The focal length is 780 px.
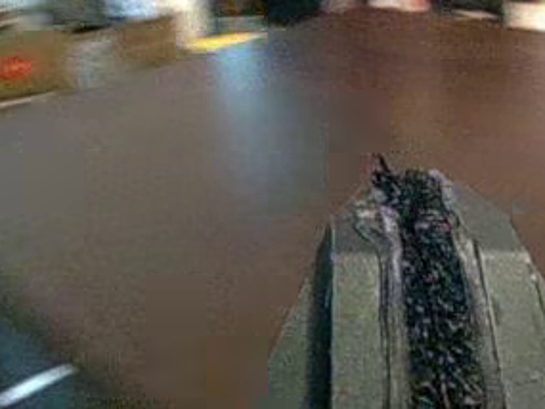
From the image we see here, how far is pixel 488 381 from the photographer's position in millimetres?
75

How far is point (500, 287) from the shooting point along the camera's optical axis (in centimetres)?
8.3

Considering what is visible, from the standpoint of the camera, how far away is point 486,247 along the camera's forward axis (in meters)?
0.089

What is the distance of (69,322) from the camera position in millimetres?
457

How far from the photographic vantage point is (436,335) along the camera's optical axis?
7.9 centimetres

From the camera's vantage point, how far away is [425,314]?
81 millimetres

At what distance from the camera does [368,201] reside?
103 mm

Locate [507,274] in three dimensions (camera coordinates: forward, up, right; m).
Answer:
(0.085, -0.008, 0.026)

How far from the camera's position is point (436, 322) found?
8.1 centimetres

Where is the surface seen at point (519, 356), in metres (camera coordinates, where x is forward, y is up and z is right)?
(0.076, -0.015, 0.024)

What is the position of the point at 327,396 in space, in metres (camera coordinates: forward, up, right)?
(0.074, -0.017, 0.005)

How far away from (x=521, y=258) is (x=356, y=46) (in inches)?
32.84

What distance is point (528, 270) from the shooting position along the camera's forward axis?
0.281ft
